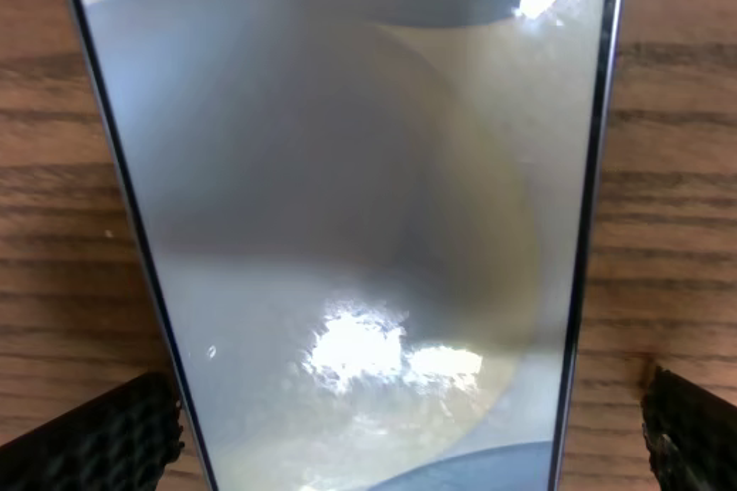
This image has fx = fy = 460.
Q: How far away does the phone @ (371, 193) sit from the point where this was shot?
A: 80 millimeters
Q: The phone is the target. How far do I shift sideways and vertically to align?
A: left 4 millimeters, up 44 millimeters
